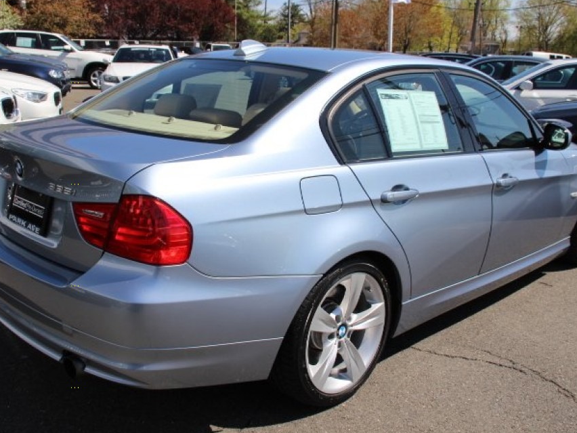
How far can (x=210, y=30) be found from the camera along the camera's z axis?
148 ft

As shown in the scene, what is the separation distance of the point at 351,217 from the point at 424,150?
781 mm

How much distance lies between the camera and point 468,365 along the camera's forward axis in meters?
3.30

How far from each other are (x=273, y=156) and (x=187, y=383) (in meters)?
0.96

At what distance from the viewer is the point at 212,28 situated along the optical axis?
45.0m

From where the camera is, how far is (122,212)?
7.18ft

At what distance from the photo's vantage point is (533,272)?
4836mm

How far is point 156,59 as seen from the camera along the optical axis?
60.6 ft

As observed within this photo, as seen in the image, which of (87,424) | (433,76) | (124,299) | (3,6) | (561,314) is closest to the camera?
(124,299)

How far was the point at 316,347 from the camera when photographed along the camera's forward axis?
2.72 m

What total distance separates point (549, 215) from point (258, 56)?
7.32 ft

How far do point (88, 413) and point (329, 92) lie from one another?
182 cm

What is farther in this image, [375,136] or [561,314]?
[561,314]

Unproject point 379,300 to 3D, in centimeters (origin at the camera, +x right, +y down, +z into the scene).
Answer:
(44, 40, 291)

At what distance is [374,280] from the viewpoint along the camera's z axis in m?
2.84

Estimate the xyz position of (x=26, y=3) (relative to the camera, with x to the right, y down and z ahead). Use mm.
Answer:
(-15446, -12549, 35239)

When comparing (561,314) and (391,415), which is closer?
(391,415)

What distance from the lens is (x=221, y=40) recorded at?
156ft

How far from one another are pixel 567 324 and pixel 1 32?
20085mm

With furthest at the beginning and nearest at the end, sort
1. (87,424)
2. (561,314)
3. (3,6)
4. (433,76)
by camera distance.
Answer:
1. (3,6)
2. (561,314)
3. (433,76)
4. (87,424)

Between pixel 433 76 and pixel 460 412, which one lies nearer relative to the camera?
pixel 460 412

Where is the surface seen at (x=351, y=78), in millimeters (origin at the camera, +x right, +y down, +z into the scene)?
(302, -667, 2905)

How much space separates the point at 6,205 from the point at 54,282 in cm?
61
